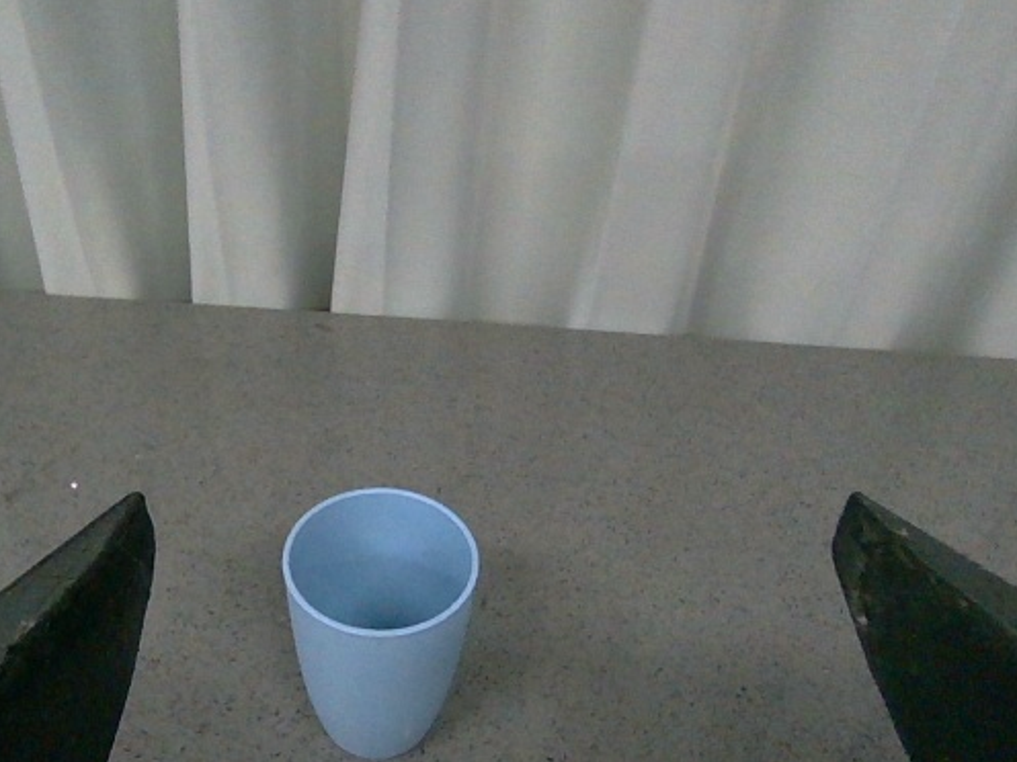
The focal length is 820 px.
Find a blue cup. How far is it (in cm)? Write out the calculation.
Location: (380, 564)
Endpoints: (381, 488), (381, 758)
Span in pixels = 758 − 488 = 270 px
True span ≈ 11.6 cm
Depth = focal length × true span ÷ span in pixels = 820 × 11.6 ÷ 270 = 35.2 cm
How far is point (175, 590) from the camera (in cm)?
43.7
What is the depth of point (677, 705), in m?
0.383
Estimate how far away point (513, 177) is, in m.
0.639
